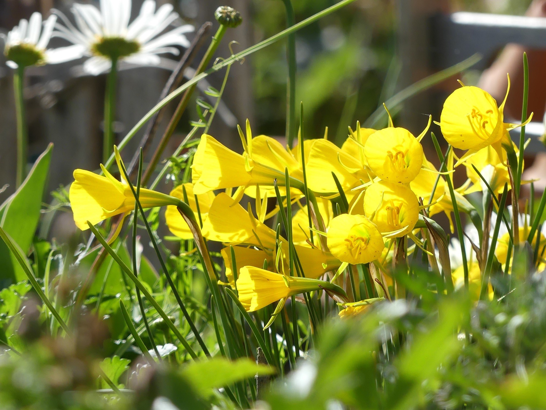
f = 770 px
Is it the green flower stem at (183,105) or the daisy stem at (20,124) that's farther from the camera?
The daisy stem.
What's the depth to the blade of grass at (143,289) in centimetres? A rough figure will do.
26 cm.
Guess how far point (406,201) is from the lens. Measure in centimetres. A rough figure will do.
25 cm.
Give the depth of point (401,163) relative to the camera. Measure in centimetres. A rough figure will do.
25 cm.
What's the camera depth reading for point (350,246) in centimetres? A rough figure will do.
25 cm.
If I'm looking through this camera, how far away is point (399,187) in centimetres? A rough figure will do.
25 cm.
